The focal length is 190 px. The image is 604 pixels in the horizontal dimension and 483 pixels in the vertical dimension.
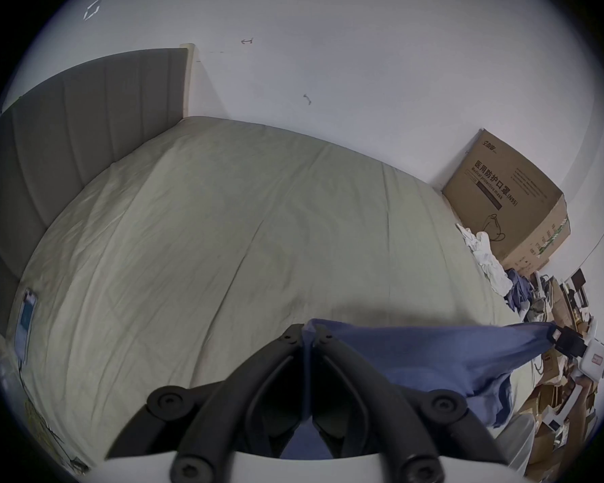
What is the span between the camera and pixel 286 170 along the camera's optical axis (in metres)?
0.528

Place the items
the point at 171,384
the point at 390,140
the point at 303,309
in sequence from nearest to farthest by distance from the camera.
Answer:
the point at 171,384 < the point at 303,309 < the point at 390,140

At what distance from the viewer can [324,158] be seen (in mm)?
667

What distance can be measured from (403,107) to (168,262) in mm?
1047

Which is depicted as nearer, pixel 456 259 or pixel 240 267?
pixel 240 267

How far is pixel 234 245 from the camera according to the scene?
31.8 cm

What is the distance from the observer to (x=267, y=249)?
331mm

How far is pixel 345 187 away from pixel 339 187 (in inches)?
1.02

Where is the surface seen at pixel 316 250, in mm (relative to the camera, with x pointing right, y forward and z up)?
(28, 362, -17)

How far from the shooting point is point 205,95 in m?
0.685

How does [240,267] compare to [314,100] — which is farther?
[314,100]

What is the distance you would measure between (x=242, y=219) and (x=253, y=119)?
0.706m

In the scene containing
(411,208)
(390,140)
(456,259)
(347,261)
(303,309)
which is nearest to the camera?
(303,309)

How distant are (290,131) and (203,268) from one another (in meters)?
0.767

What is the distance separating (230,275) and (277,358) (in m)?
0.229

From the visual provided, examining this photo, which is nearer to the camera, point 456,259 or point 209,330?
point 209,330

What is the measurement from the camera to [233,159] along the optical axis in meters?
0.508

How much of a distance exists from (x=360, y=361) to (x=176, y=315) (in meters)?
0.251

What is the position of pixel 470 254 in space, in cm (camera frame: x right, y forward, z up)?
(66.3, 56.5, -4.9)

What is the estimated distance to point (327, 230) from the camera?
40.6 centimetres

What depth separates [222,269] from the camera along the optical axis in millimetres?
283

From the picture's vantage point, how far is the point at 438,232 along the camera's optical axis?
569 millimetres

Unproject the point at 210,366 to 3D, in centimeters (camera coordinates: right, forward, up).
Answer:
(-11.5, 18.9, -15.3)
